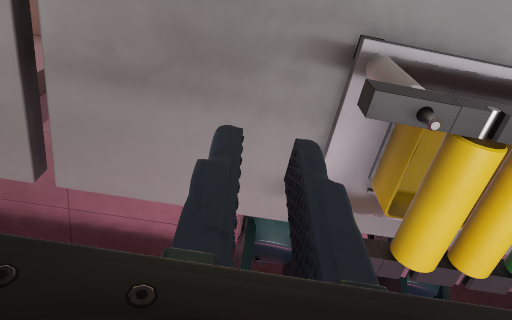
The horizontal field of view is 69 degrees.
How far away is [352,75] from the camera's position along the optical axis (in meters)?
0.314

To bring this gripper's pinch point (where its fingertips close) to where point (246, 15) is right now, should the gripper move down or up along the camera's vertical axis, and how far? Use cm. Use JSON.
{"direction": "up", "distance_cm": 11.4}

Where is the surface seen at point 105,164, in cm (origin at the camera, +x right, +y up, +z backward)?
(-15.0, -0.4, -37.2)

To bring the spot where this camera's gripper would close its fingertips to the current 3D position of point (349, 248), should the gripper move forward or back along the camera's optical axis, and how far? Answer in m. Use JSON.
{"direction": "back", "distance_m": 0.057}

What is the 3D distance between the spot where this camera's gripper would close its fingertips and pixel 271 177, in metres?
0.227

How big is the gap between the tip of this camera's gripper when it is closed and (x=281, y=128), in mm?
202

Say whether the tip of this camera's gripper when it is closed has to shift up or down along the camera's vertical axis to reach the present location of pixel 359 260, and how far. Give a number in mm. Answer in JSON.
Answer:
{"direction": "down", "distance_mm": 27}

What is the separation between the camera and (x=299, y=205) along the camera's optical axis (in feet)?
0.387

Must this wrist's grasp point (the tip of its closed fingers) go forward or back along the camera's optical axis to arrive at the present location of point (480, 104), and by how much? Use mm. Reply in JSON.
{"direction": "forward", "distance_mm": 83}

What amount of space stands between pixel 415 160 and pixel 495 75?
95mm

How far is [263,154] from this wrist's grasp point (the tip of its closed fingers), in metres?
0.213

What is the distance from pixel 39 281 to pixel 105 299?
0.034 feet

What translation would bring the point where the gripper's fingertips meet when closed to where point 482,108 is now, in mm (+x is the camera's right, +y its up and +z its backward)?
(135, 29, -76)

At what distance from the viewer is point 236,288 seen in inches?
2.44

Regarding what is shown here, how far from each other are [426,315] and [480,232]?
0.246m

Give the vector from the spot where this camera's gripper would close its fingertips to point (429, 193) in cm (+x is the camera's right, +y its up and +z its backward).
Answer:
(11.5, -2.5, -10.3)

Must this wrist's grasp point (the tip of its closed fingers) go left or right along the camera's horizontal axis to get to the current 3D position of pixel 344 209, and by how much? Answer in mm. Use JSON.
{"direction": "right", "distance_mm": 23}

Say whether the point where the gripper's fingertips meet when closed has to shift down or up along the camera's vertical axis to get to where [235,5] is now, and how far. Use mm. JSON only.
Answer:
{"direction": "up", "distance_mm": 121}

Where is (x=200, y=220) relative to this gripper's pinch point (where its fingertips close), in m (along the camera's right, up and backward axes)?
(-0.017, -0.018, 0.059)

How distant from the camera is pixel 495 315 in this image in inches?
2.69
